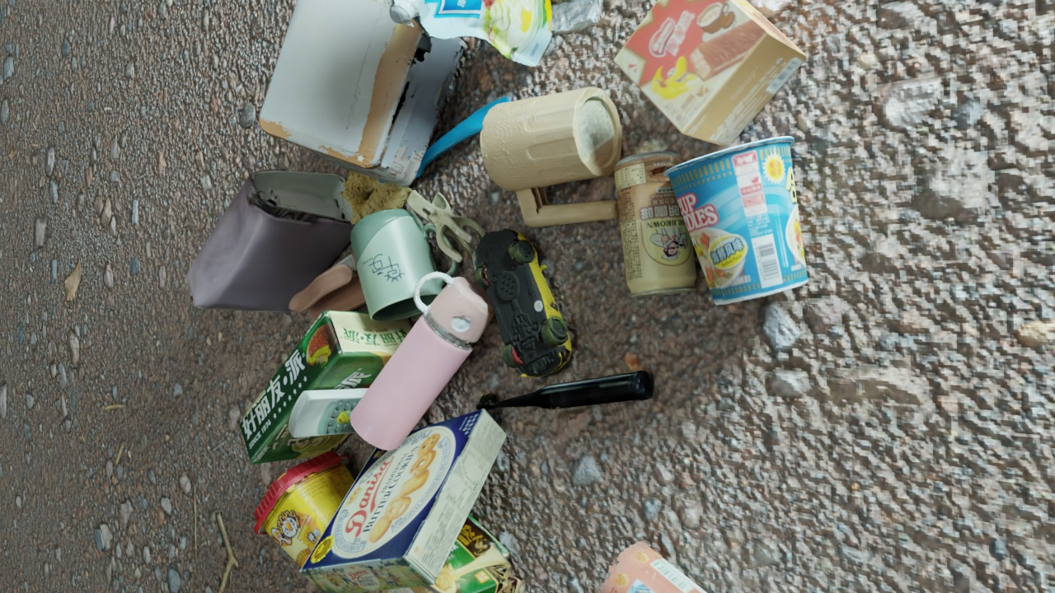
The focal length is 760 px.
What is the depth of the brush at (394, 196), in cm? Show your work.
Edge pixels: (345, 183), (510, 100)
Actual size across the view ≈ 20.4 cm
Size in the image = √((510 − 345)² + (183 − 100)²) = 185 px
Depth = focal length × actual size ÷ size in the image = 760 × 20.4 ÷ 185 = 83.8 cm
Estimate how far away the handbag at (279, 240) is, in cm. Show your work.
Edge pixels: (202, 246), (348, 245)
Actual size across the view ≈ 18.2 cm
Size in the image = √((348 − 202)² + (246 − 245)²) = 146 px
Depth = focal length × actual size ÷ size in the image = 760 × 18.2 ÷ 146 = 94.7 cm
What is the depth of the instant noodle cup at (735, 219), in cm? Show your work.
Edge pixels: (726, 148), (768, 295)
Actual size across the view ≈ 11.5 cm
Size in the image = √((768 − 726)² + (295 − 148)²) = 153 px
Depth = focal length × actual size ÷ size in the image = 760 × 11.5 ÷ 153 = 57.1 cm
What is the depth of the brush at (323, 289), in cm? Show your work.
Edge pixels: (289, 309), (353, 255)
Actual size across the view ≈ 10.2 cm
Size in the image = √((353 − 289)² + (309 − 255)²) = 84 px
Depth = focal length × actual size ÷ size in the image = 760 × 10.2 ÷ 84 = 92.3 cm
